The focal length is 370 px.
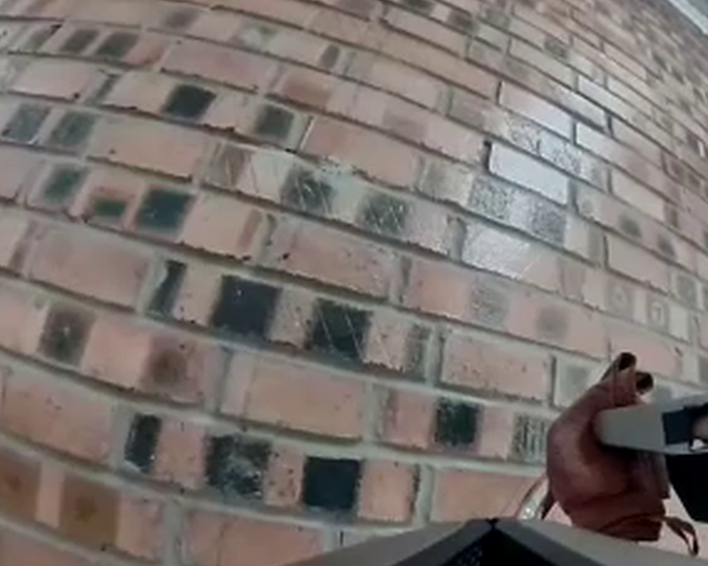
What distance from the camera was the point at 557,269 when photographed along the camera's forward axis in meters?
0.37

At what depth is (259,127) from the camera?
1.259 ft

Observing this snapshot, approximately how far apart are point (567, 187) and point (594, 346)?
0.21 meters

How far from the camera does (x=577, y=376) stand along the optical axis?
33.1cm

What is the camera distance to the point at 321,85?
41.3cm

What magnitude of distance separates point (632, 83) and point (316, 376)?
0.74 meters

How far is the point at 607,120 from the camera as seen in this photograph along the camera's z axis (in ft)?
1.59

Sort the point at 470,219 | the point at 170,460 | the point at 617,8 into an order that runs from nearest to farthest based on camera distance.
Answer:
1. the point at 170,460
2. the point at 470,219
3. the point at 617,8

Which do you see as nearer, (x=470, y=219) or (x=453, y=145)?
(x=470, y=219)

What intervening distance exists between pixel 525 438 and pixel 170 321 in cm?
32.7

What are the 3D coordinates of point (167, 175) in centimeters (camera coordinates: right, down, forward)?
(-17.3, -10.0, 35.4)

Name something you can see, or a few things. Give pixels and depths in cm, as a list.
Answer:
- cloth (597, 475): 18.2 cm

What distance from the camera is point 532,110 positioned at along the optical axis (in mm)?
456

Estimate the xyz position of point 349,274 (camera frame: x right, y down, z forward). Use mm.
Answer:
(-5, -8, 340)

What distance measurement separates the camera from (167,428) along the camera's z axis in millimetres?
281

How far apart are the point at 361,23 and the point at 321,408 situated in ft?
1.52

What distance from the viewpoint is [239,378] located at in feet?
0.98

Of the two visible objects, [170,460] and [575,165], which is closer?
[170,460]
